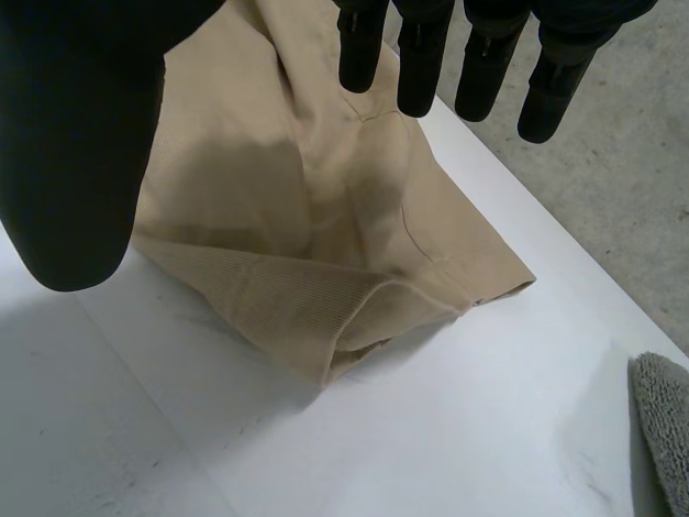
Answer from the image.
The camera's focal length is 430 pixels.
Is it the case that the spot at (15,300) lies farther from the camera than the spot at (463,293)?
no
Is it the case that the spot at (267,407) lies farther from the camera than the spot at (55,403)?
yes
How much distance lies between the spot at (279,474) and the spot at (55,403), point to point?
6.6 centimeters
